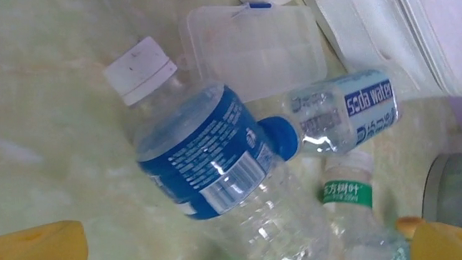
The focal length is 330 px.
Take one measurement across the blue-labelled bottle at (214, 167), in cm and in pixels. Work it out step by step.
Physical size: about 5.7 cm
Endpoints: (172, 199), (262, 131)
Size in the image = sqrt((262 - 172)^2 + (199 - 131)^2) = 113 px
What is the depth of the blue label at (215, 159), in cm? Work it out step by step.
Physical size: about 5.6 cm
Endpoints: (171, 198), (256, 124)
Size in the image = sqrt((256 - 171)^2 + (198 - 124)^2) = 113 px
Depth = focal length * physical size / size in the image = 330 * 5.6 / 113 = 16.4 cm
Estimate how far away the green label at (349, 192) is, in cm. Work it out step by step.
Physical size: about 3.9 cm
Endpoints: (324, 190), (372, 195)
Size in the image = sqrt((372 - 324)^2 + (195 - 190)^2) = 48 px
Depth = focal length * physical size / size in the image = 330 * 3.9 / 48 = 26.8 cm
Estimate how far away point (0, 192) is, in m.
0.145
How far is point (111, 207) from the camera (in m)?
0.176
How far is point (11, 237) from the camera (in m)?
0.074
